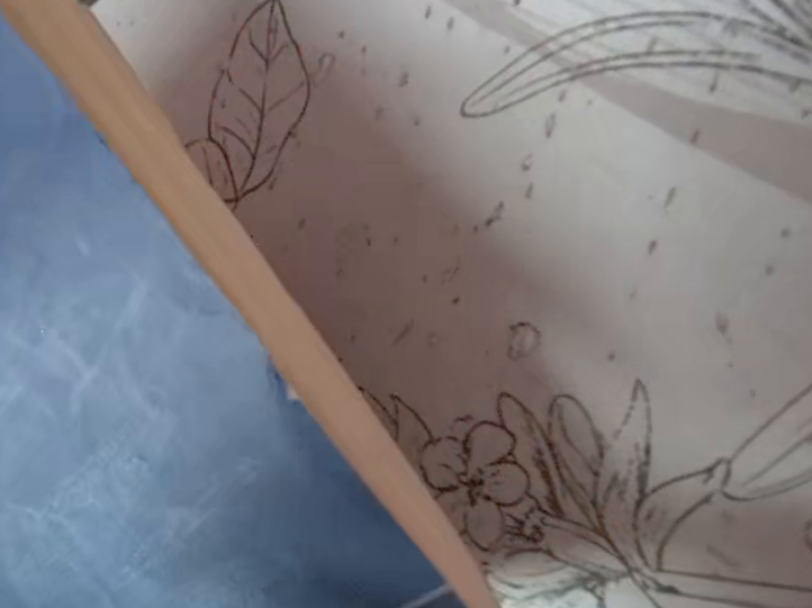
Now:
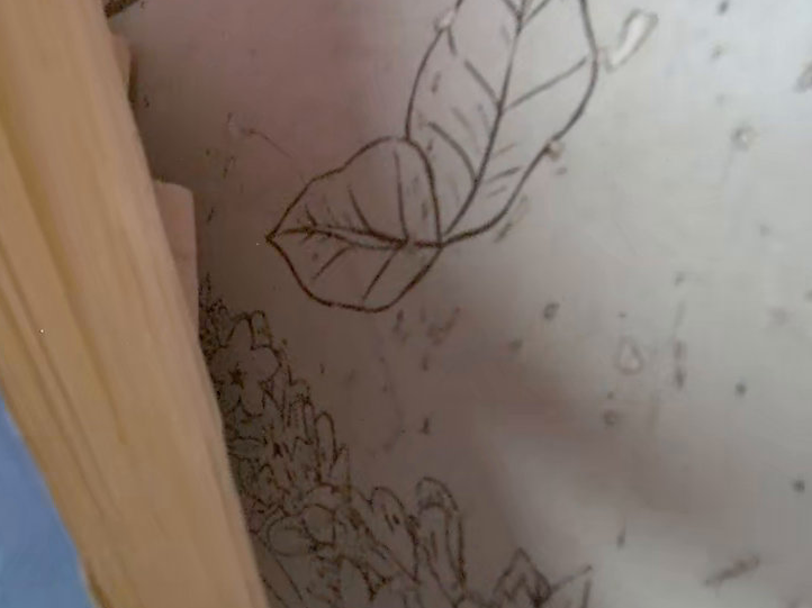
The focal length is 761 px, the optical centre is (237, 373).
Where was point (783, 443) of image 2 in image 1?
[416, 261]
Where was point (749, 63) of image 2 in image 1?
[379, 77]
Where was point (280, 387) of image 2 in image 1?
hidden
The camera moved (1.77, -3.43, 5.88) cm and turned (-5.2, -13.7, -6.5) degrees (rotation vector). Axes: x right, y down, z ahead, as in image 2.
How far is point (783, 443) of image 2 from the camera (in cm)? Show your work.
Same point in image 1: (416, 261)
Lens distortion: small
Corrected for the turn = (416, 261) rotated by (5.2, 13.7, 6.5) degrees = (646, 210)
Parallax in y = 210 - 443 = -233 px
Pixels from centre = 210 - 373 = -163 px
Depth = (focal length * move down - pixels from centre * move ahead) / parallax = (761 * (-3.43) - (-163) * 5.88) / (-233) = (-2610.23 - (-958.44)) / (-233) = -1651.79 / (-233) = 7.1 cm
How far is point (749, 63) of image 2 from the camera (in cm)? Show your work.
Same point in image 1: (379, 77)
Lens distortion: small, but non-square pixels can throw off triangulation
Depth: about 8.0 cm
